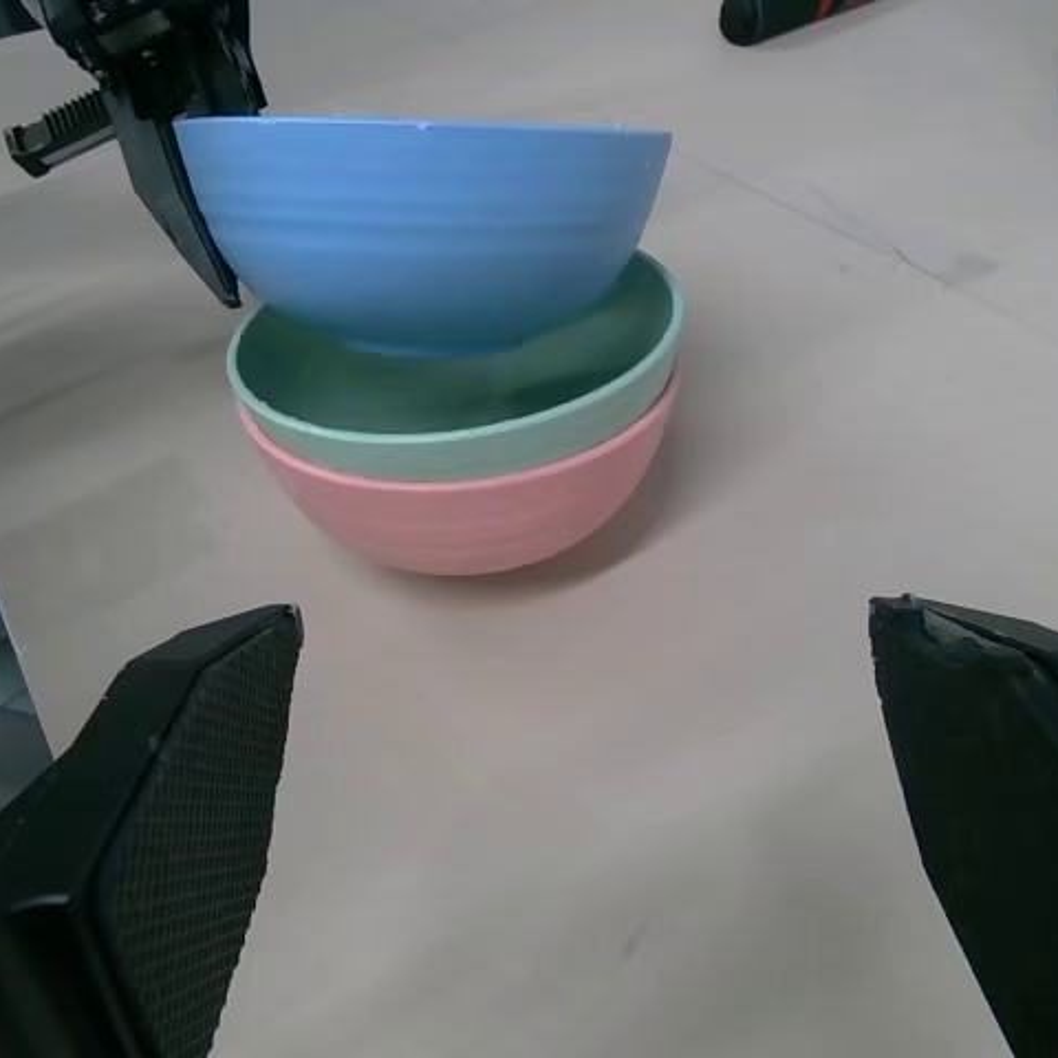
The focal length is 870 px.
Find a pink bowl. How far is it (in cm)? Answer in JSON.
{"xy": [474, 527], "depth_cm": 22.2}
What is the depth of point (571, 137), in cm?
18.8
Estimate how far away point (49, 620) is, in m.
0.290
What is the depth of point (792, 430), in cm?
32.5
